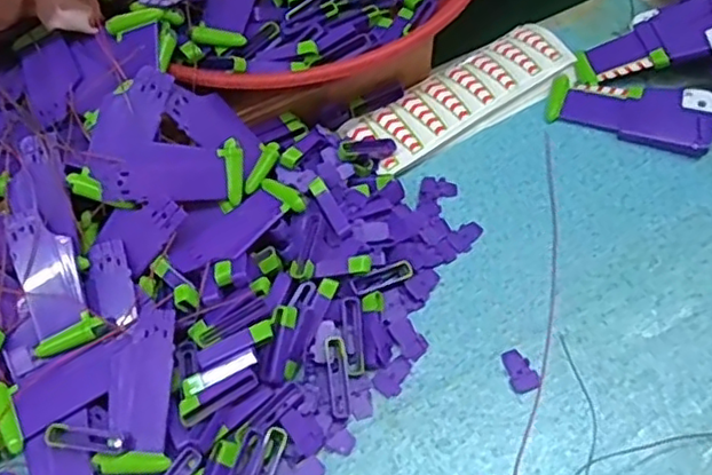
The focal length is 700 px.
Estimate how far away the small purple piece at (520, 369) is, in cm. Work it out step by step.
Edge pixels: (510, 349), (527, 393)
Real size ~ 2.9 cm
Size in the image = sqrt((527 - 510)**2 + (393 - 349)**2) = 47 px
Depth = focal length * real size / size in the image = 700 * 2.9 / 47 = 43.2 cm
